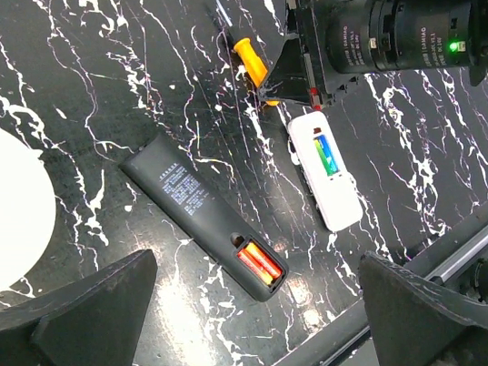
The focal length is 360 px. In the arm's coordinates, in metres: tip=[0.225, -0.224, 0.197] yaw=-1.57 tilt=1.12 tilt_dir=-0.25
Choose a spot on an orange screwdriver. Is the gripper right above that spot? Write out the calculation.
Orange screwdriver: at (254, 66)
Where the gripper would land: (160, 268)
Gap right in the image ≈ 0.078 m
Gap up in the image ≈ 0.210 m
Image right, in the arm's axes = (cos(yaw), sin(yaw)) = (cos(-1.57), sin(-1.57)) = (0.001, -1.000)
Image up, in the arm's axes = (-sin(yaw), cos(yaw)) = (1.000, 0.001)
Move = gap right × image right + gap up × image up = 0.078 × (0.001, -1.000) + 0.210 × (1.000, 0.001) = (0.210, -0.078) m
New position = tip + move = (0.225, -0.224) + (0.210, -0.078) = (0.435, -0.302) m
Length of the move = √(0.210² + (-0.078)²) = 0.224 m
Lined up (within 0.02 m)? 0.224 ≥ 0.02, so no
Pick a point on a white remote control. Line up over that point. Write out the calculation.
White remote control: at (329, 180)
Where the gripper would land: (160, 268)
Gap right in the image ≈ 0.170 m
Gap up in the image ≈ 0.100 m
Image right, in the arm's axes = (cos(yaw), sin(yaw)) = (cos(-1.57), sin(-1.57)) = (0.001, -1.000)
Image up, in the arm's axes = (-sin(yaw), cos(yaw)) = (1.000, 0.001)
Move = gap right × image right + gap up × image up = 0.170 × (0.001, -1.000) + 0.100 × (1.000, 0.001) = (0.100, -0.170) m
New position = tip + move = (0.225, -0.224) + (0.100, -0.170) = (0.325, -0.394) m
Length of the move = √(0.100² + (-0.170)²) = 0.197 m
Lined up before the move (within 0.02 m)? 0.197 ≥ 0.02, so no
